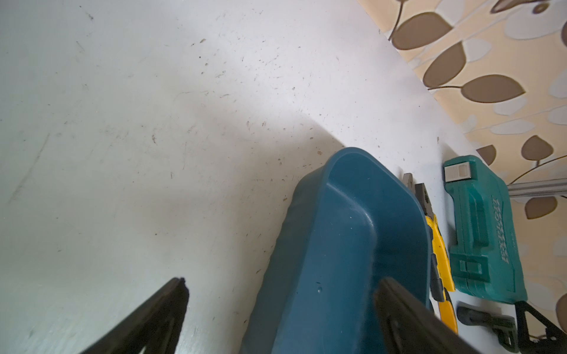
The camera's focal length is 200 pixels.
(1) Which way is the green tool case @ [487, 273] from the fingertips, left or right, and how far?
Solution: Estimate: 33.1 cm to the right.
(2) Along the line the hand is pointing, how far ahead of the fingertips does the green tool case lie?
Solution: The green tool case is 15.5 cm ahead.
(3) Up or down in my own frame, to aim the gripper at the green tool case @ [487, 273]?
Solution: It's down in the gripper's frame.
